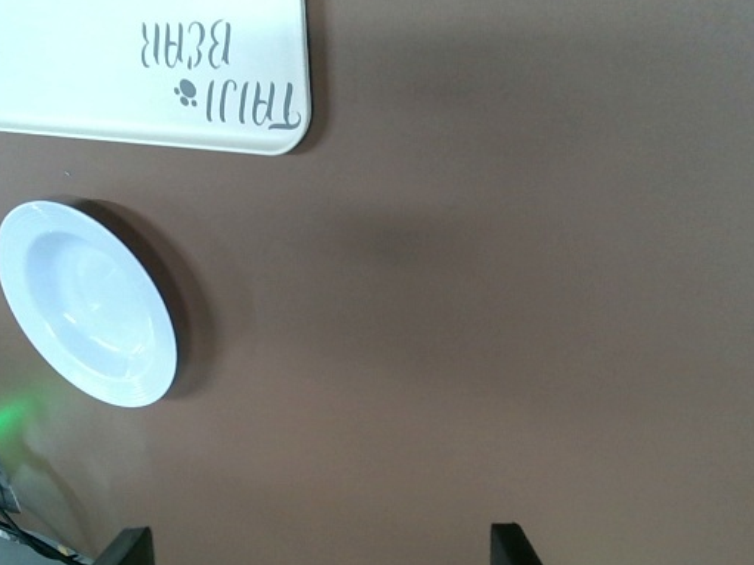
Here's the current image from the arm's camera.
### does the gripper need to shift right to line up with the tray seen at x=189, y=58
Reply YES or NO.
NO

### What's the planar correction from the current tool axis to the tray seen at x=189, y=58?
Shift 4.3 in to the left and 8.7 in up.

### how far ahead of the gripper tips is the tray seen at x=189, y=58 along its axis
That'd be 10.6 in.

